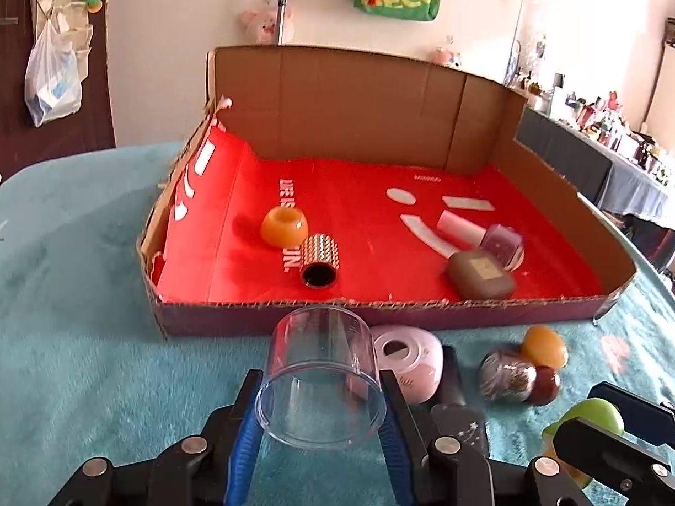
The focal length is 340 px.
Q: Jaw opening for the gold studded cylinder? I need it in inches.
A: 0.9 inches
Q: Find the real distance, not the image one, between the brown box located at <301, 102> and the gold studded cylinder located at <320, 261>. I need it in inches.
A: 8.7 inches
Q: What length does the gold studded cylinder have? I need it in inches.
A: 1.5 inches
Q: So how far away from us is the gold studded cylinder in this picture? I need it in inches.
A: 8.5 inches
